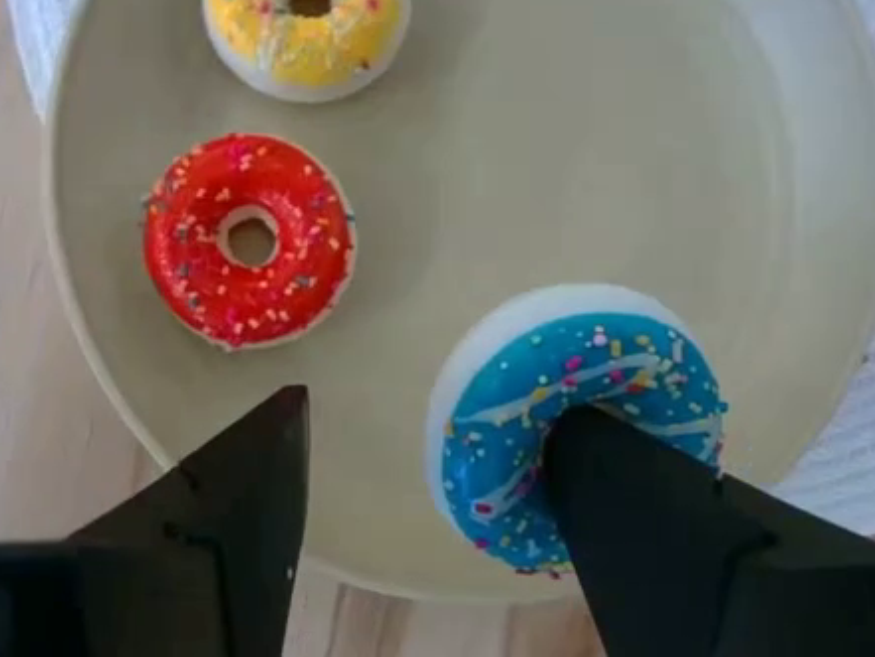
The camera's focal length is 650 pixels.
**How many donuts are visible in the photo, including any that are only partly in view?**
There are three donuts visible.

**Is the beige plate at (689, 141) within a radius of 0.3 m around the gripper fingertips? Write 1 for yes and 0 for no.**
1

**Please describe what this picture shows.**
The picture shows a dark gripper over a light-coloured round plate holding sprinkled donuts with blue, red and yellow icing, with one jaw overlapping the blue donut.

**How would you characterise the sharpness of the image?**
The image is somewhat soft and lacks fine detail.

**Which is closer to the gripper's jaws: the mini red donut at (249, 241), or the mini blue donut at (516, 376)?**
mini blue donut

